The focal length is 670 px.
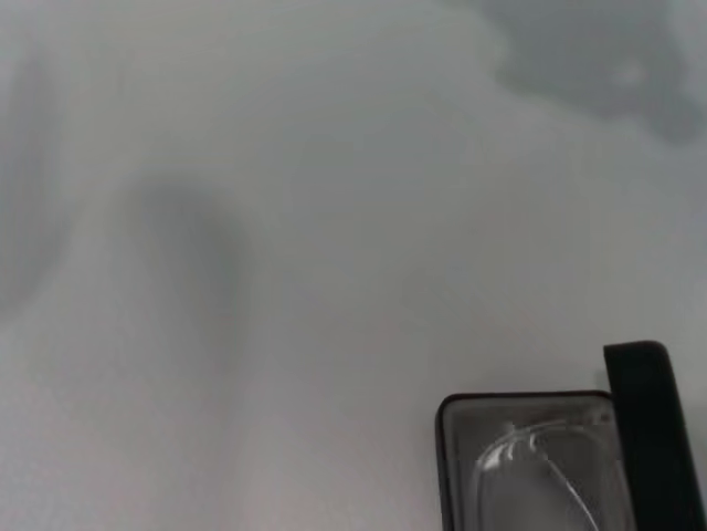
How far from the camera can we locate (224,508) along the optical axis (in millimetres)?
248

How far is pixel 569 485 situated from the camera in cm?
25.2

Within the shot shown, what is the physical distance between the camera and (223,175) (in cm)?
30.2

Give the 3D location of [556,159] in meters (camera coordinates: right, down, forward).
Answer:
(0.091, -0.050, 0.315)

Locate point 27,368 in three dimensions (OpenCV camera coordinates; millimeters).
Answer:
(-130, 40, 263)

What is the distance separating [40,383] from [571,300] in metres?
0.218

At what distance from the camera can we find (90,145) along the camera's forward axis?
11.96 inches

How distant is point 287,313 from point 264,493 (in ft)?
0.233

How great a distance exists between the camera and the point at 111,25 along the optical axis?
1.095ft

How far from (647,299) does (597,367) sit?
40 millimetres

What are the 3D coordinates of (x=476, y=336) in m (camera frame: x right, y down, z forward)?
(0.048, 0.029, 0.279)

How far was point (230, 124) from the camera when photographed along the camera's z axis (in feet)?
1.026

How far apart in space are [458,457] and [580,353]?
0.069 metres

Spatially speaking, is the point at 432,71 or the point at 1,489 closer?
the point at 1,489

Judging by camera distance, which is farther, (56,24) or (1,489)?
(56,24)

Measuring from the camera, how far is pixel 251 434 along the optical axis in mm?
258

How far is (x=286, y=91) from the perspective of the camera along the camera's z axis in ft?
1.057

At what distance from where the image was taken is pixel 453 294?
286 millimetres

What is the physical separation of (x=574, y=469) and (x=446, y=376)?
0.058 meters

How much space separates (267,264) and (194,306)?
0.035 m
